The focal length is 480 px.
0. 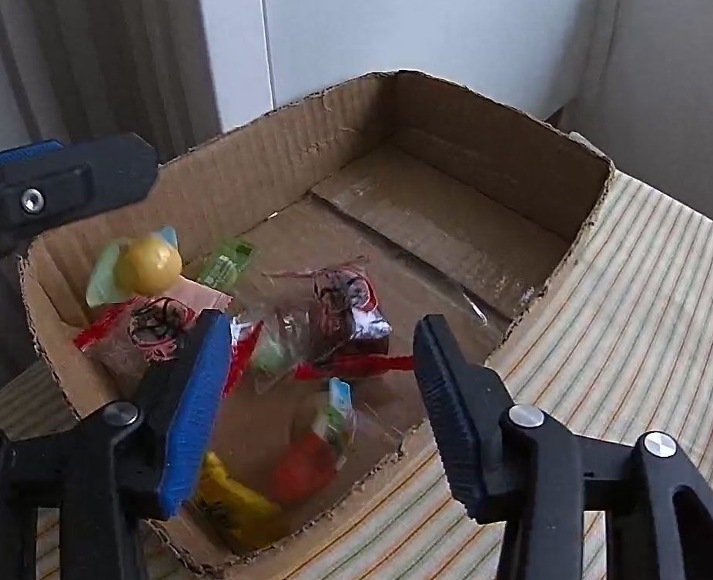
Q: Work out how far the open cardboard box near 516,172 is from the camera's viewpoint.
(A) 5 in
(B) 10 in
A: (B)
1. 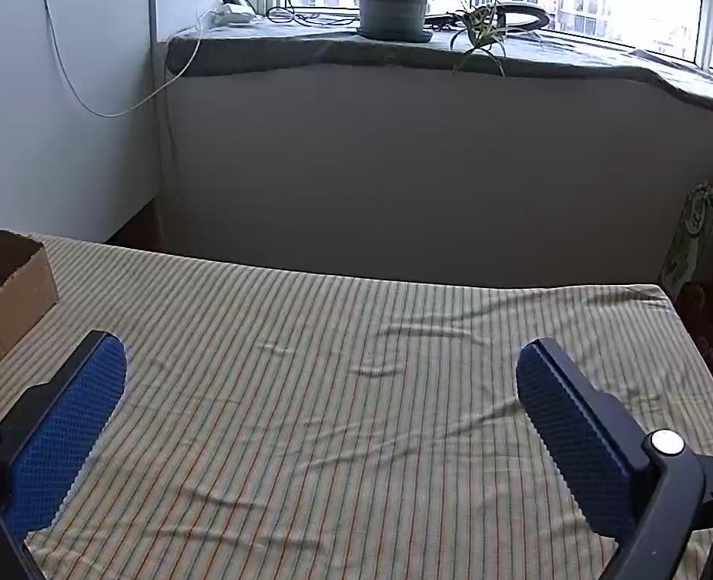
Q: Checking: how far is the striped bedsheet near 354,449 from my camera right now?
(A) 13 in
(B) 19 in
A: (A)
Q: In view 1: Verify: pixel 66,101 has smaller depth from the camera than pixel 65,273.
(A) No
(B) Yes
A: (A)
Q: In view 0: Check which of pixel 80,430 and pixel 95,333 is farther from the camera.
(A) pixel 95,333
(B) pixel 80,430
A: (A)
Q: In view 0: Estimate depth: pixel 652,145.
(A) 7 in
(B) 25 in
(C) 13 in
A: (B)
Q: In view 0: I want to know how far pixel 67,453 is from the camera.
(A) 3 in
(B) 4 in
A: (A)
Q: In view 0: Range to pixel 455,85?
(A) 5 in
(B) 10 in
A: (B)
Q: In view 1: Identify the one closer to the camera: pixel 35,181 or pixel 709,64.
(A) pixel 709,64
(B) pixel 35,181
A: (B)
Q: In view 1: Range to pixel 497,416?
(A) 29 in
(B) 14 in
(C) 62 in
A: (B)
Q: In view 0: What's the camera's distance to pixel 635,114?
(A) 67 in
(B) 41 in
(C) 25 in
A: (C)
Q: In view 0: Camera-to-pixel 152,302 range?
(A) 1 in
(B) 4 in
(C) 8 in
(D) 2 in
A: (C)
